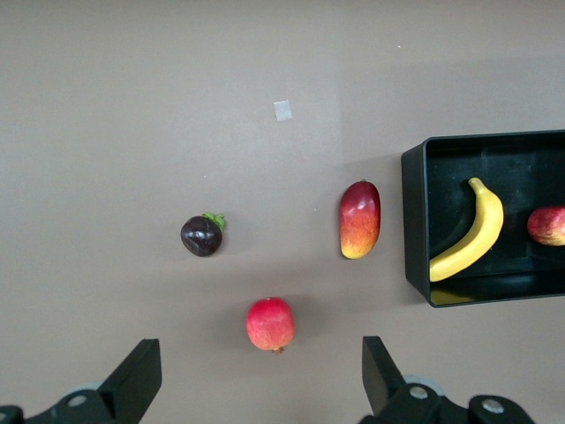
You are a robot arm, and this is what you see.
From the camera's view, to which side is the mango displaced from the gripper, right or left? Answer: right
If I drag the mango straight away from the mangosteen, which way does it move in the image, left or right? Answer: right
